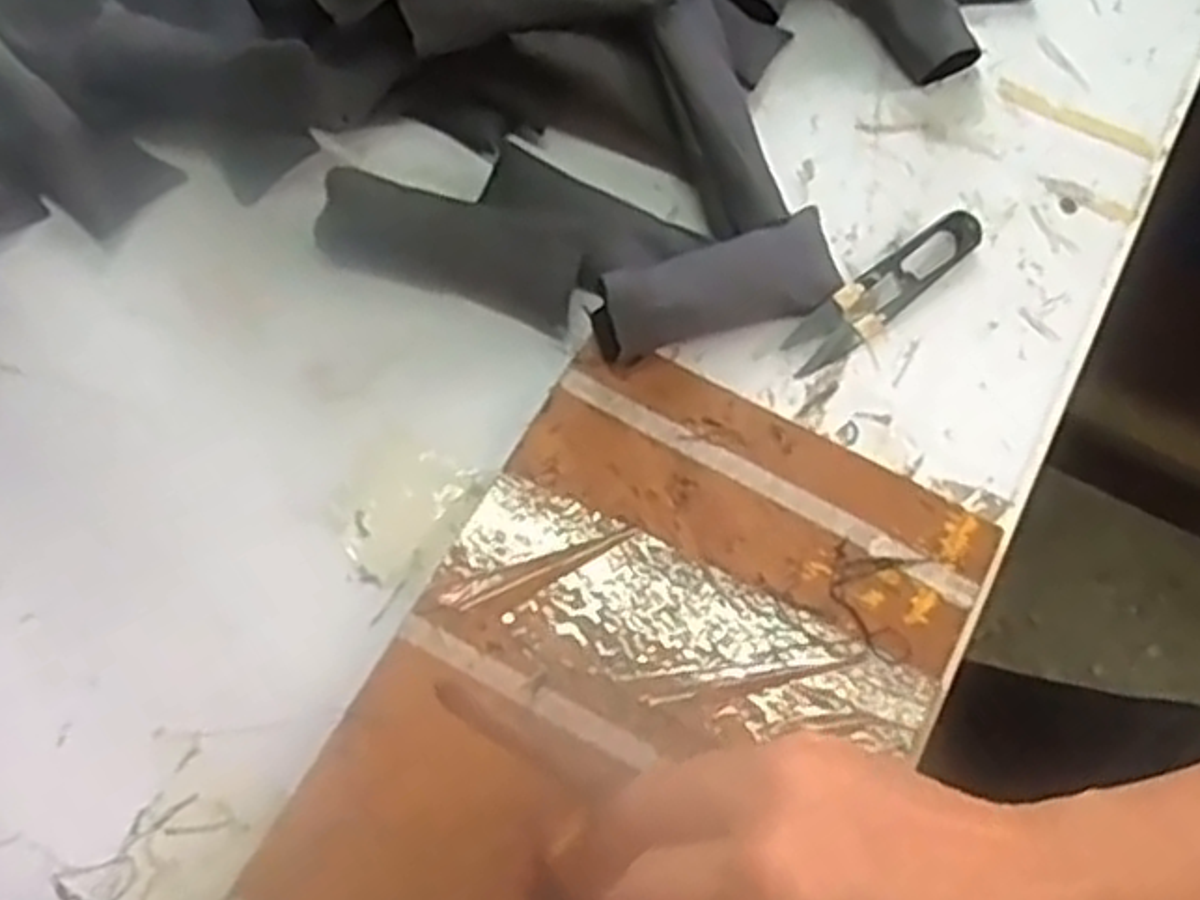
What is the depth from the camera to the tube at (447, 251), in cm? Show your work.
Edge pixels: (325, 203), (576, 287)
Actual span across the line of sight ≈ 10.5 cm
Apparent span = √((576 − 325)² + (287 − 203)²) = 265 px
Focal length ≈ 1190 px
Depth = focal length × actual span / apparent span = 1190 × 10.5 / 265 = 47.2 cm
